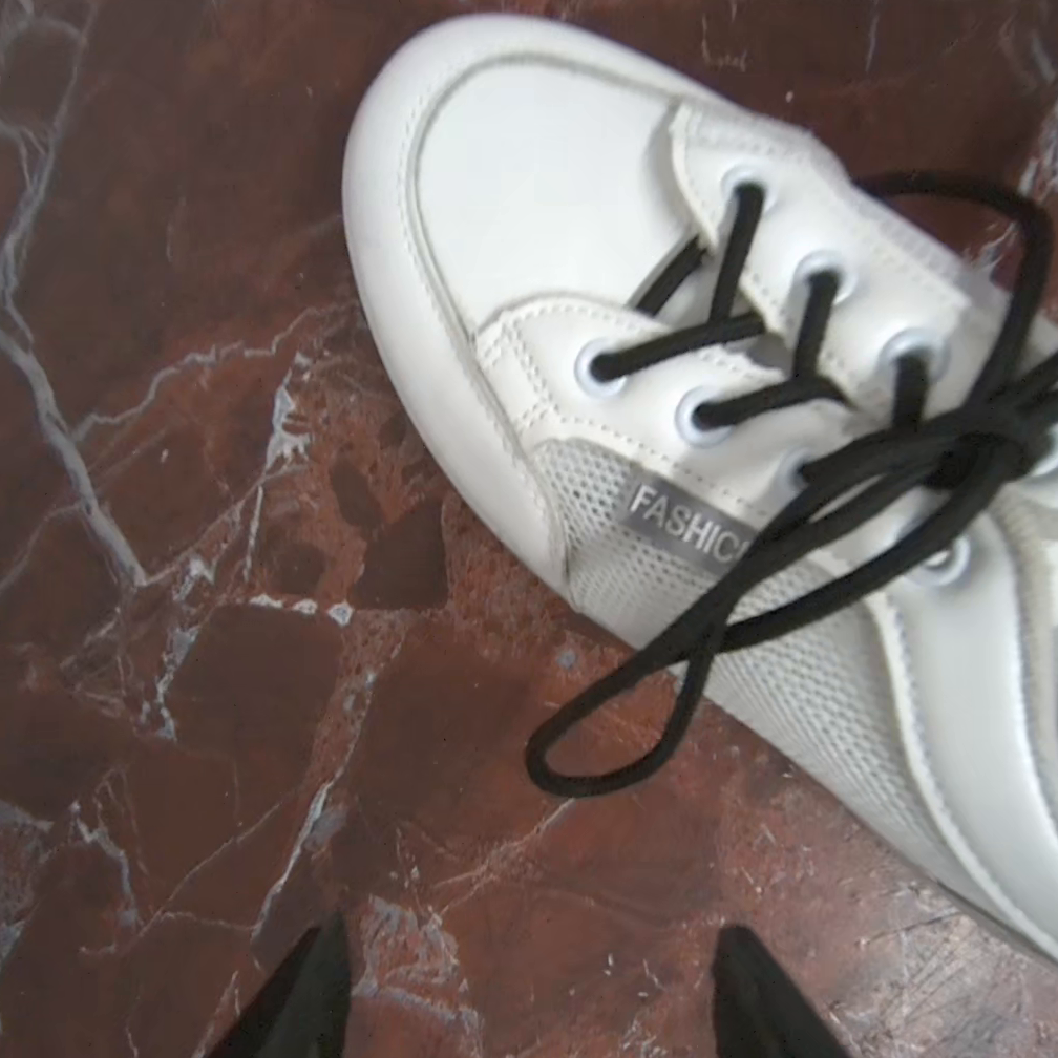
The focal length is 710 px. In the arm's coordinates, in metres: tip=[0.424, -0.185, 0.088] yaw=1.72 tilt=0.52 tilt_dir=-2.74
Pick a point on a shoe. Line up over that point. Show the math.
Shoe: at (824, 376)
Where the gripper would land: (568, 797)
Error right in the picture: about 0.045 m
Error up in the picture: about 0.079 m
Picture right, in the arm's axes = (cos(yaw), sin(yaw)) = (cos(1.72), sin(1.72)) = (-0.149, 0.989)
Picture up, in the arm's axes = (-sin(yaw), cos(yaw)) = (-0.989, -0.149)
Move = error right * picture right + error up * picture up = 0.045 * (-0.149, 0.989) + 0.079 * (-0.989, -0.149) = (-0.085, 0.033) m
New position = tip + move = (0.424, -0.185) + (-0.085, 0.033) = (0.339, -0.152) m
Distance to move = sqrt((-0.085)^2 + 0.033^2) = 0.091 m
Lined up before the move (within 0.02 m)? 0.091 >= 0.02, so no
